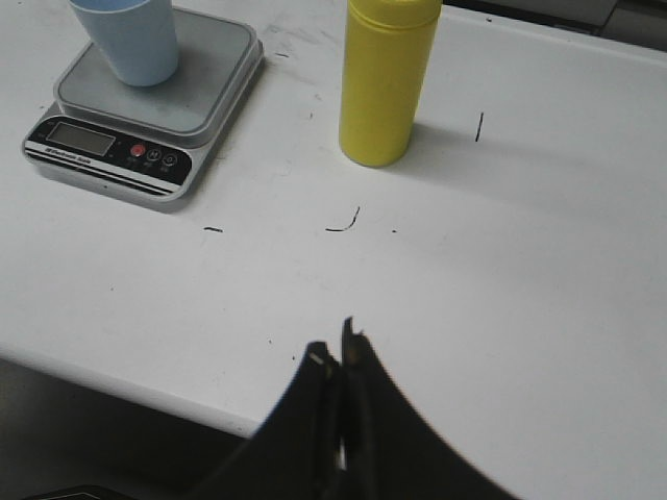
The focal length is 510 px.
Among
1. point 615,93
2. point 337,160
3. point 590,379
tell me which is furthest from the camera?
point 615,93

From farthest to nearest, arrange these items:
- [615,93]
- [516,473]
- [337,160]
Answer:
1. [615,93]
2. [337,160]
3. [516,473]

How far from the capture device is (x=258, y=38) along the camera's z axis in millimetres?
535

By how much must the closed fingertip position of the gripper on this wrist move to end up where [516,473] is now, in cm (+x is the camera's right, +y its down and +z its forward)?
(11.7, 12.0, 21.8)

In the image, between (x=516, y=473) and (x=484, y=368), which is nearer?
(x=516, y=473)

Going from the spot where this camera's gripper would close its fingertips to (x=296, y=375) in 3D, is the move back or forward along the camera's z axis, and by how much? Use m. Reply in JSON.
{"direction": "back", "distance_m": 0.021}

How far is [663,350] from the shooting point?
0.38 m

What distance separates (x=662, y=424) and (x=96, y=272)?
0.42 m

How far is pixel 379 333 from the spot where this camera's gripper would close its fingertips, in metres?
0.27

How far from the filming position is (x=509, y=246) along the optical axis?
16.64 inches

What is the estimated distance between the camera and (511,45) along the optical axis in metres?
0.55

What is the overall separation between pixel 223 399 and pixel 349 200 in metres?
0.19

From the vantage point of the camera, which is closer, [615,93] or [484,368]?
[484,368]

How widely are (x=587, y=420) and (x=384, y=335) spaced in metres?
0.15

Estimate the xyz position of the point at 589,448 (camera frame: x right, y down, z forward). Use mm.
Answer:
(172, 140, 343)

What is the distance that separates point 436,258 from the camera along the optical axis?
0.41 meters

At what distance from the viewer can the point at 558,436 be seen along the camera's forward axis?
347mm

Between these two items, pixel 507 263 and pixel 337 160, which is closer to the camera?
pixel 507 263

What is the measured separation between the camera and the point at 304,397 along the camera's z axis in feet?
0.28

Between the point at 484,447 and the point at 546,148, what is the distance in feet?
0.91

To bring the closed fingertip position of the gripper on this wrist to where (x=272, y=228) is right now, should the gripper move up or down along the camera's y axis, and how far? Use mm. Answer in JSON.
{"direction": "up", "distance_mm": 39}

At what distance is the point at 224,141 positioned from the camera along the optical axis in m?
0.47

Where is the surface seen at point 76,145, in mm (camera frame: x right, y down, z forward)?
(-211, -77, 430)

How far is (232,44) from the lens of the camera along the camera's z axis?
47.3 centimetres

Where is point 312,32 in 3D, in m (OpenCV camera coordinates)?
(-0.019, -0.216, 0.544)

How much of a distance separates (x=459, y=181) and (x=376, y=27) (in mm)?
173

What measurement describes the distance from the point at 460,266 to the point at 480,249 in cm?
2.5
